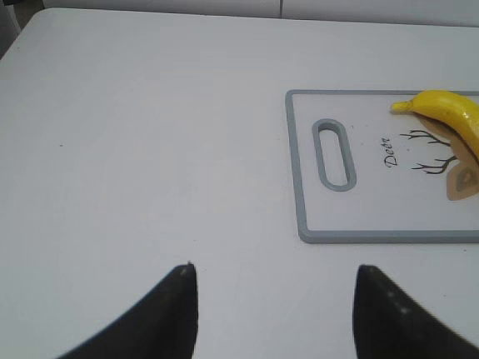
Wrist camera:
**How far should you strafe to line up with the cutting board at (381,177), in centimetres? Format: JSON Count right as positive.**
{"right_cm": 11.8}

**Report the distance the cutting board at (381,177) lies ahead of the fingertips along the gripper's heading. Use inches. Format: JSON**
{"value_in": 12.6}

